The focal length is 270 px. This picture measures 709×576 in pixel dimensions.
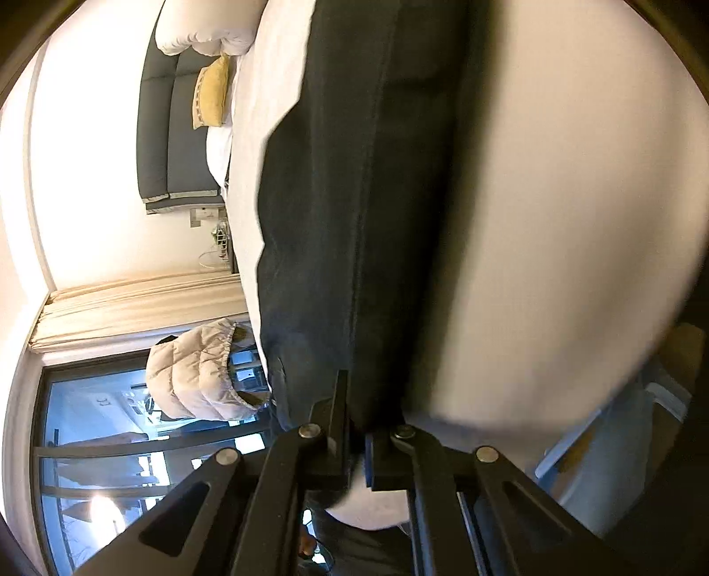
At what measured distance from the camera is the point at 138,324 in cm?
142.8

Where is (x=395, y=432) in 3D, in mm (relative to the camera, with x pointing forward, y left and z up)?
(79, -12, -39)

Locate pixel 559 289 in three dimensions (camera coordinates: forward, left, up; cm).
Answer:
(6.5, -6.0, 0.6)

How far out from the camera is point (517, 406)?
0.263ft

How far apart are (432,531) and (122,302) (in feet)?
7.381

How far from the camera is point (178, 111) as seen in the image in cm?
116.8

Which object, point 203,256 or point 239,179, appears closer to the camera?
point 239,179

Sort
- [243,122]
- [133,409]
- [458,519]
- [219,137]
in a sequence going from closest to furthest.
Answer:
[458,519] → [243,122] → [219,137] → [133,409]

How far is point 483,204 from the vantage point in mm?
81

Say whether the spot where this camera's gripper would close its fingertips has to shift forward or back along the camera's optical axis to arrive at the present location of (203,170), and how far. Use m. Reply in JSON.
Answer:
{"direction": "forward", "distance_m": 1.394}

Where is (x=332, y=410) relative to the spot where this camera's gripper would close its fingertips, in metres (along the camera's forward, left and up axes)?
(-0.037, 0.010, 0.000)

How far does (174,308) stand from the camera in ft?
5.312

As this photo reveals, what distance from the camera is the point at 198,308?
1.695 m

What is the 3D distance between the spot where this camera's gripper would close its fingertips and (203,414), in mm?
1449

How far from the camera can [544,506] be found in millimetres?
42

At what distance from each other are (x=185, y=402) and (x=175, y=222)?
143.9 centimetres

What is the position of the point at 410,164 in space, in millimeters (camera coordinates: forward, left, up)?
(77, -17, 46)

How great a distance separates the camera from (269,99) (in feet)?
1.140

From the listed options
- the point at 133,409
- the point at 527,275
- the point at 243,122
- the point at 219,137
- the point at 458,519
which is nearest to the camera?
the point at 458,519

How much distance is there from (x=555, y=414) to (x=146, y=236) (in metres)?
2.465

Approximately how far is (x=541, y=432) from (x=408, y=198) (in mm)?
93

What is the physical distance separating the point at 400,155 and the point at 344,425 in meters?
0.090

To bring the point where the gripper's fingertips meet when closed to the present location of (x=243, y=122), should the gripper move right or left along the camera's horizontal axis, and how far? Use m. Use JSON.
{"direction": "left", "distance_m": 0.369}

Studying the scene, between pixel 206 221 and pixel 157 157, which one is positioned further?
pixel 206 221

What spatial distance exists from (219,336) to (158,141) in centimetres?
144.6

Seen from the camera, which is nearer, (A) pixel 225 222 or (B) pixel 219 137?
(B) pixel 219 137

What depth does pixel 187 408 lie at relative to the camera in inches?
46.15
